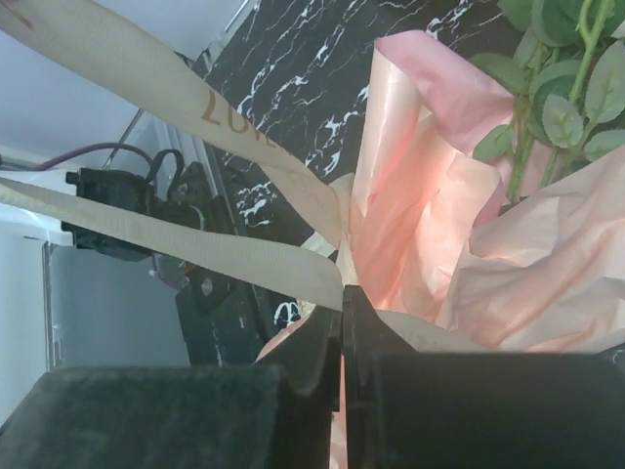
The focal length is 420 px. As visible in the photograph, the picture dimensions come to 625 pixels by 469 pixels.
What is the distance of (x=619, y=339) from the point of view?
7.17 inches

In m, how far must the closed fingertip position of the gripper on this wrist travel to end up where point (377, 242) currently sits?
0.112

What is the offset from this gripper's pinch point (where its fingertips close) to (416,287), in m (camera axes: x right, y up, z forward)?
(0.049, -0.010, 0.093)

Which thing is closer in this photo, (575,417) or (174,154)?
(575,417)

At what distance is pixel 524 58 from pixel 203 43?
1.792ft

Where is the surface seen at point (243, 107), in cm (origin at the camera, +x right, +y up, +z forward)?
(-8.2, 15.3, 52.2)

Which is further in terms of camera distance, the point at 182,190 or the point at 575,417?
the point at 182,190

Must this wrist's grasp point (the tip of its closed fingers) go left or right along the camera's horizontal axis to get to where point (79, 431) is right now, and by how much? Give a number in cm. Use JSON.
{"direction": "left", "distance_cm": 2.8}

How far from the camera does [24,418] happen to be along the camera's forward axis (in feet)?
0.108

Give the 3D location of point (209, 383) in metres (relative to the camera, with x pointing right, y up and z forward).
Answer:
(-0.008, -0.011, 0.033)

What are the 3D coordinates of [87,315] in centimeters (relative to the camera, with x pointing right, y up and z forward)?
(-38.2, -13.8, 75.3)

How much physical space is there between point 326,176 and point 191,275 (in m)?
0.232

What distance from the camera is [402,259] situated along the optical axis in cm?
26.3

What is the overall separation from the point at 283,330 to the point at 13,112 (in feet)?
1.910

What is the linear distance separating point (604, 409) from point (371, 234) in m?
0.225

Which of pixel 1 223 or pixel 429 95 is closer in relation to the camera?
pixel 429 95

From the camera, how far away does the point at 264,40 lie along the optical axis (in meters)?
0.517

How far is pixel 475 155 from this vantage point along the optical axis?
0.854 ft

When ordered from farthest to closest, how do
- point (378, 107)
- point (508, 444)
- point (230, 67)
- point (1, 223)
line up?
point (230, 67)
point (1, 223)
point (378, 107)
point (508, 444)

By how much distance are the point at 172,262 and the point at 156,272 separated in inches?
1.42

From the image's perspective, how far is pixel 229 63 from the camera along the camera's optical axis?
563 millimetres

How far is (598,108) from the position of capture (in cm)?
20.5

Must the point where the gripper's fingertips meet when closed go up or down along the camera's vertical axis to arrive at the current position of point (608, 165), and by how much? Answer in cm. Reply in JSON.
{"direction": "up", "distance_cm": 4.9}

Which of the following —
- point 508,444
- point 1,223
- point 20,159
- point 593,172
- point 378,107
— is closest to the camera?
point 508,444

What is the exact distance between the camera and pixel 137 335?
617mm

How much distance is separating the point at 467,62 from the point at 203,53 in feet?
1.636

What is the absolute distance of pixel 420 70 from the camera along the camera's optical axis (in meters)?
0.251
